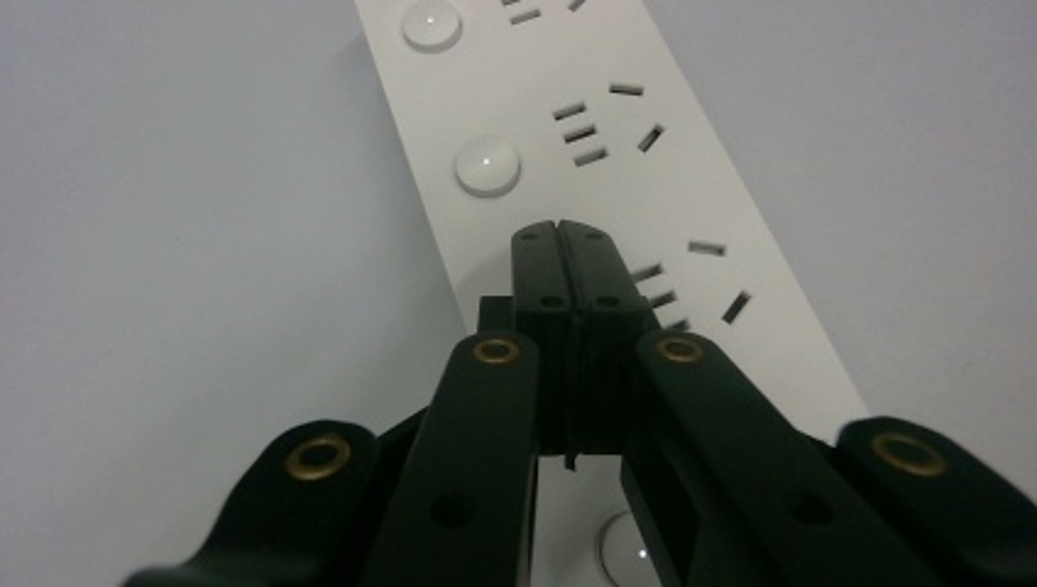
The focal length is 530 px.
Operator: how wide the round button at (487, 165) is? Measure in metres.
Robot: 0.014 m
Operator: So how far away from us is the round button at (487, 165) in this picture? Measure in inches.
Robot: 4.7 in
